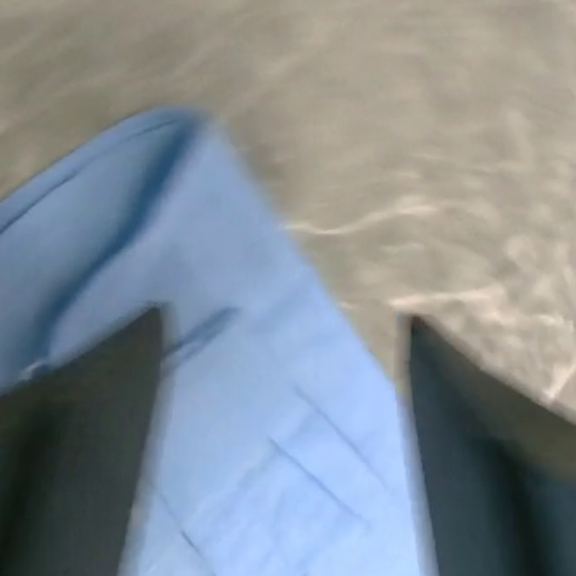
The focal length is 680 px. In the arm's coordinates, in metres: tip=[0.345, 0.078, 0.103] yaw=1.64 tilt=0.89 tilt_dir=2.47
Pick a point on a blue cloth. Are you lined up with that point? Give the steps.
Blue cloth: pixel (275, 545)
Going straight down, the gripper lands at: (115, 241)
Offset right in the image ≈ 0.063 m
Offset up in the image ≈ -0.147 m
Image right, in the arm's axes = (cos(yaw), sin(yaw)) = (cos(1.64), sin(1.64)) = (-0.069, 0.998)
Image up, in the arm's axes = (-sin(yaw), cos(yaw)) = (-0.998, -0.069)
Move = offset right * image right + offset up * image up = 0.063 * (-0.069, 0.998) + (-0.147) * (-0.998, -0.069) = (0.142, 0.073) m
Target = tip + move = (0.345, 0.078) + (0.142, 0.073) = (0.487, 0.151) m
Length of the move = sqrt(0.142^2 + 0.073^2) = 0.160 m
Lined up (within 0.02 m)? 0.160 >= 0.02, so no
